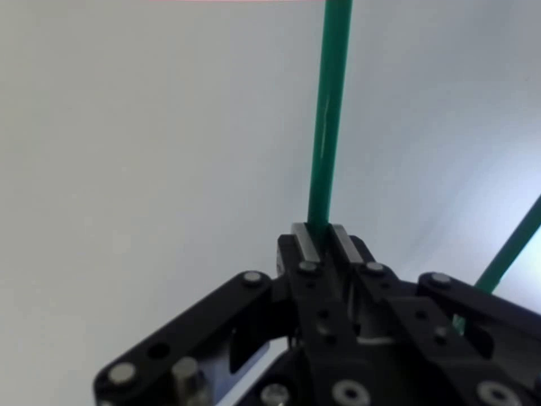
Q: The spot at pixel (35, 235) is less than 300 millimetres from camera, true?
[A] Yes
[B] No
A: [A] Yes
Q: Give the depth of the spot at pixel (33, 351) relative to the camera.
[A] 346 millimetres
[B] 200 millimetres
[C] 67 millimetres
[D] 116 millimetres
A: [B] 200 millimetres
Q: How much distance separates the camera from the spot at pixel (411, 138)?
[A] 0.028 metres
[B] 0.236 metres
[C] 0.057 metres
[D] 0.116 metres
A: [B] 0.236 metres
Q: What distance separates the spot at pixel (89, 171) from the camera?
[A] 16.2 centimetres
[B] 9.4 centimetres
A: [A] 16.2 centimetres
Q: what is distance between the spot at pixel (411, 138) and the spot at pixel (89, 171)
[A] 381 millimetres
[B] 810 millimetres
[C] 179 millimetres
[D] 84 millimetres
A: [C] 179 millimetres
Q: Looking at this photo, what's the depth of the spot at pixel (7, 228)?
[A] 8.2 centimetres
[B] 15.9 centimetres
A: [B] 15.9 centimetres
